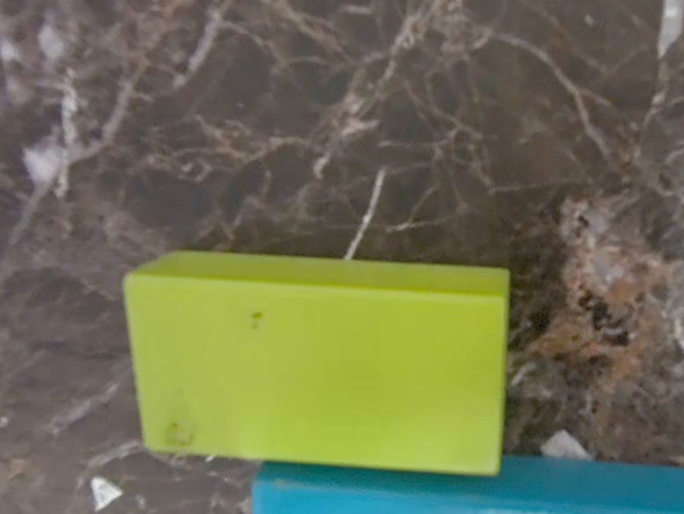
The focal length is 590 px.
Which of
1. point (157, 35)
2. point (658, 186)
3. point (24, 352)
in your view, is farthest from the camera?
point (24, 352)

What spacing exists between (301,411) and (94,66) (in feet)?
0.21

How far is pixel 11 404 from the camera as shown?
0.448ft

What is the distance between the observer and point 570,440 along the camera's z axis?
105 mm

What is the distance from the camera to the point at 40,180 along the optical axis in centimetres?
12.2

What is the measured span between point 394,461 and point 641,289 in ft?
0.17

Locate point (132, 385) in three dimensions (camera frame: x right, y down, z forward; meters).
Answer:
(-0.037, 0.023, 0.128)

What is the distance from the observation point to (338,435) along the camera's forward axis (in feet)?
0.34

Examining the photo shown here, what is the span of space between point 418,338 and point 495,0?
0.167ft

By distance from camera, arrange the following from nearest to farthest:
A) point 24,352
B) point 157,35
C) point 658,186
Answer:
1. point 658,186
2. point 157,35
3. point 24,352

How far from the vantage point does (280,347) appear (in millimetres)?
102

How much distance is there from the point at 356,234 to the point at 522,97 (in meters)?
0.04

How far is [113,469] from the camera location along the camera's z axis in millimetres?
134

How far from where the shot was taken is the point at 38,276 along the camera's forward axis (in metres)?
0.13

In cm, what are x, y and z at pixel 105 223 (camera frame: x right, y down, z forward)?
(-3.9, -0.5, 12.1)

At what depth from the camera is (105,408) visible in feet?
0.43

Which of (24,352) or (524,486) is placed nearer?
(524,486)

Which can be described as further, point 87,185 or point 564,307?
point 87,185

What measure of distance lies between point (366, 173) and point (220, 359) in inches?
1.46

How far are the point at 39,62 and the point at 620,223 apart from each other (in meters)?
0.10

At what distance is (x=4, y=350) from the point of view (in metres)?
0.13

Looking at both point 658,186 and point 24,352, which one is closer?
point 658,186

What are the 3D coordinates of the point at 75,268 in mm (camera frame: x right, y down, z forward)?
(-45, 2, 124)
